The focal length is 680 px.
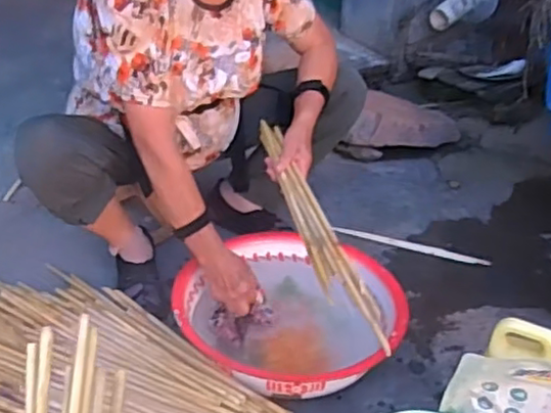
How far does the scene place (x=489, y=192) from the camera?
1.626m

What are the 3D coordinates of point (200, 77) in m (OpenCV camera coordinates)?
(-0.127, -0.218, 1.155)

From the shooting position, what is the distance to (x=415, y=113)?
1.723 m

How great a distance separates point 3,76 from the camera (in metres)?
1.906

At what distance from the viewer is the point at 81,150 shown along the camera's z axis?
1048 mm

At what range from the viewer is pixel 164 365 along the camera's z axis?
41.29 inches

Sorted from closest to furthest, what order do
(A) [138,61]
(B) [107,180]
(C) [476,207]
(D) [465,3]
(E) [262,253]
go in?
(A) [138,61]
(B) [107,180]
(E) [262,253]
(C) [476,207]
(D) [465,3]

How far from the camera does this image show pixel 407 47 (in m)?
2.052

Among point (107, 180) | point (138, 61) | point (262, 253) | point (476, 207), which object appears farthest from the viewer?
point (476, 207)

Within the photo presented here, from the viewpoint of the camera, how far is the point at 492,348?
0.966m

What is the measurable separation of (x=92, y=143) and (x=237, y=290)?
337 millimetres

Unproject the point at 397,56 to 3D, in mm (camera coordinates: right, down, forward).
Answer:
(358, -442, 2070)

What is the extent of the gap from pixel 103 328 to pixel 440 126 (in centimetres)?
103.9

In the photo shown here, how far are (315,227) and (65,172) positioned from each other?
39.6 centimetres

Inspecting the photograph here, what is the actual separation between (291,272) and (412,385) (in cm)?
29.8

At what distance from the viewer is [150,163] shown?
1.060m

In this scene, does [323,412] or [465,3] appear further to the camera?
[465,3]

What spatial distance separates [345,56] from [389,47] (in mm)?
135

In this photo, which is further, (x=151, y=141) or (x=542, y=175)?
(x=542, y=175)

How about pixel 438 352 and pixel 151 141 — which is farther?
pixel 438 352

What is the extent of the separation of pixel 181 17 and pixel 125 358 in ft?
1.786

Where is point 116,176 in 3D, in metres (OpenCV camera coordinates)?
(-0.274, -0.052, 1.155)

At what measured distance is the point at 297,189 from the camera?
1116 mm
